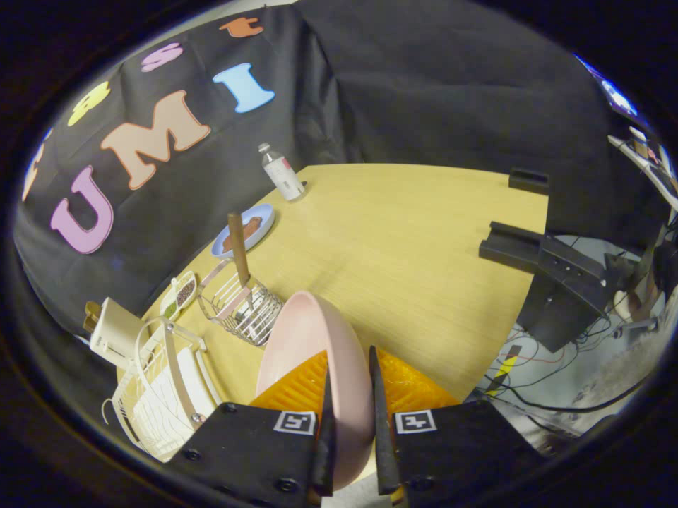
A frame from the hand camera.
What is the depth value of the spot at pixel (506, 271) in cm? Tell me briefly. Somewhere near 21 centimeters.
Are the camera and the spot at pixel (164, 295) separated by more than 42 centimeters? Yep.
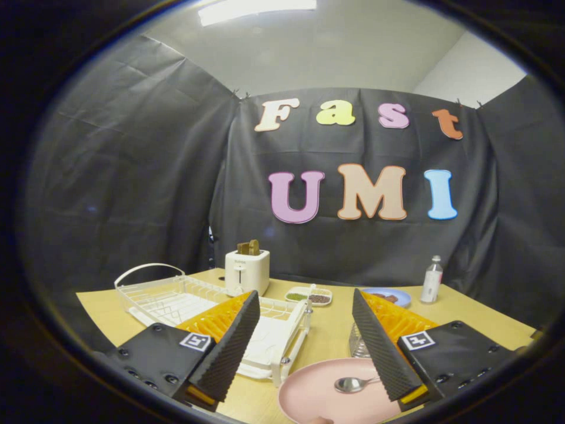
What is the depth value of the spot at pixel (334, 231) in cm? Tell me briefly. Somewhere near 99 centimeters.
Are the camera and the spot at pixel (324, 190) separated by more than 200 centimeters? Nope.
